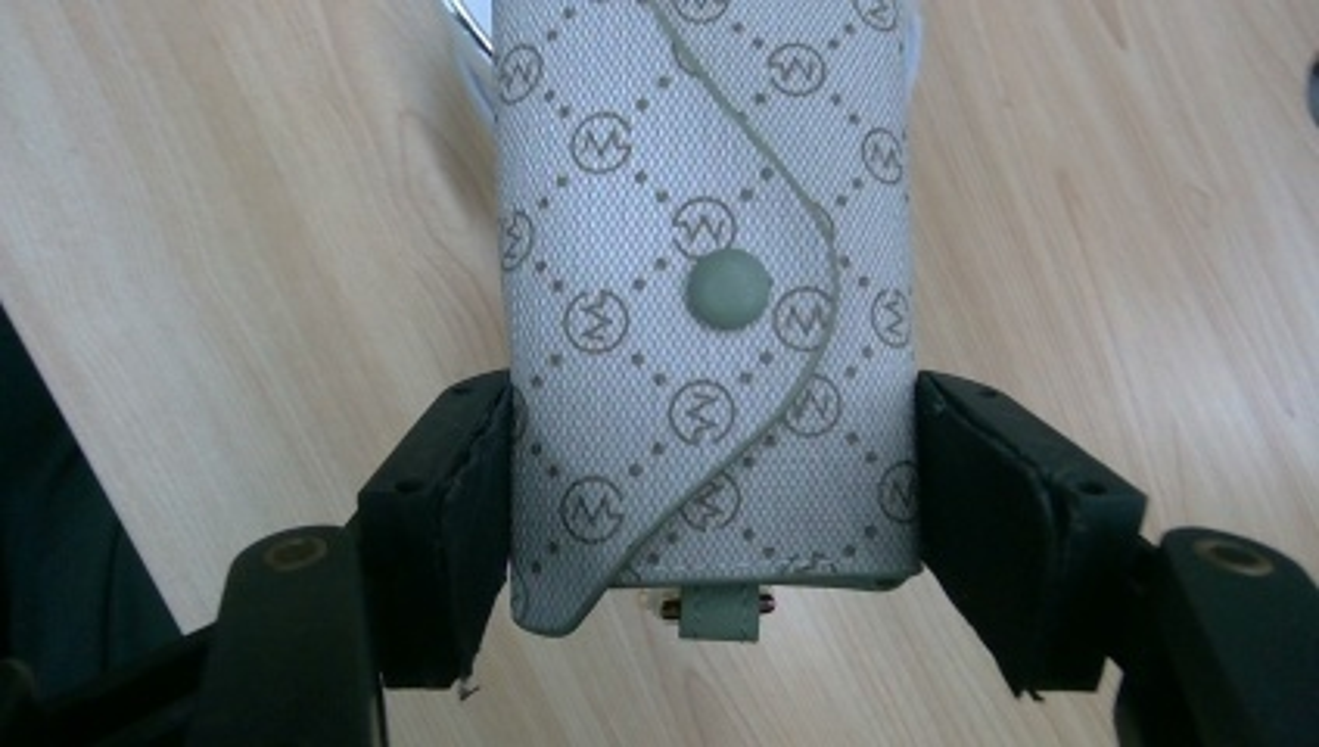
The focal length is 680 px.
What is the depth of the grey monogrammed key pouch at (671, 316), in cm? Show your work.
Physical size ≈ 5.1 cm
Edges: (510, 317), (908, 315)
Size in pixels = √((908 − 510)² + (317 − 315)²) = 398 px
Distance from the camera = focal length × physical size / size in pixels = 680 × 5.1 / 398 = 8.7 cm
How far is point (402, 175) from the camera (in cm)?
22.6
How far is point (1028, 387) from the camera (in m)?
0.267
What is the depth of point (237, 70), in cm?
21.7
